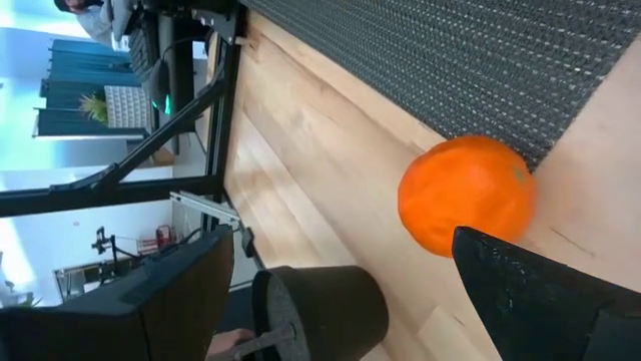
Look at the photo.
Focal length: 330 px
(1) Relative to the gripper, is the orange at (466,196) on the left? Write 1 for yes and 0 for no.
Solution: 0
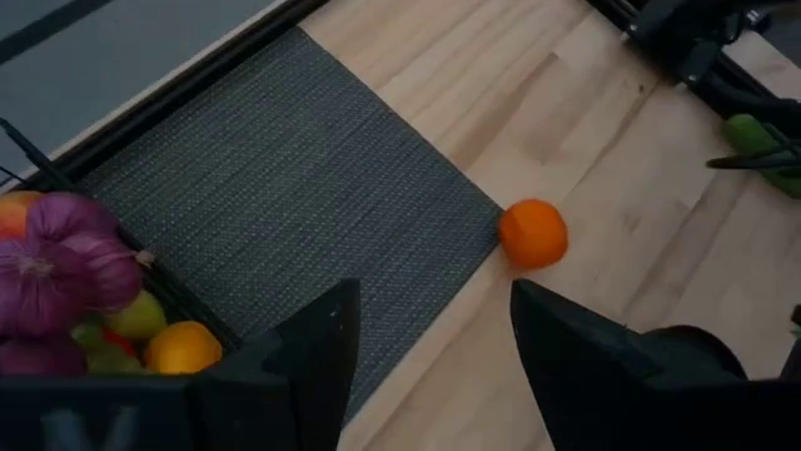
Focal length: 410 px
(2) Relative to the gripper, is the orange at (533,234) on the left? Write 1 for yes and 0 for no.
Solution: 0
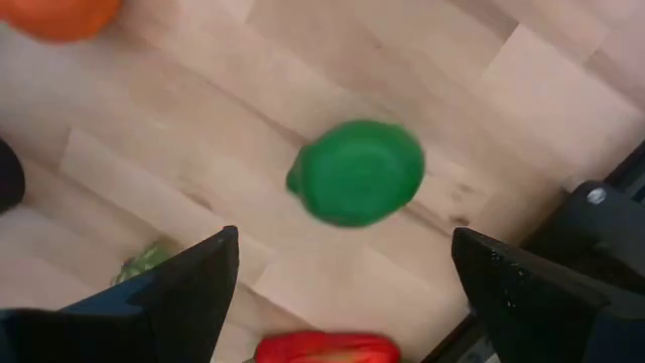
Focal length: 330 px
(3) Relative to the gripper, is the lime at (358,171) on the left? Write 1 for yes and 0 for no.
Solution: 0
